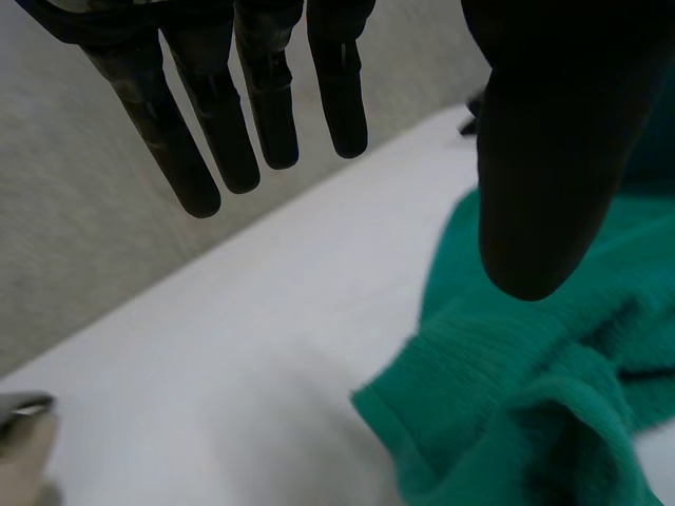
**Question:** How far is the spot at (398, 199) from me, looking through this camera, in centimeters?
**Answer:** 60.0 cm

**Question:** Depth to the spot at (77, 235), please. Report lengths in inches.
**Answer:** 23.0 in

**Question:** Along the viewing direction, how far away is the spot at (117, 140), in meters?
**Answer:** 0.592 m

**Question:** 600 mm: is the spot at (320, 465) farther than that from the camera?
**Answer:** no

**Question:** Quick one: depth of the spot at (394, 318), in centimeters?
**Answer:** 35.5 cm

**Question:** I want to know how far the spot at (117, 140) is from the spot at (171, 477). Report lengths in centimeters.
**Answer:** 48.4 cm

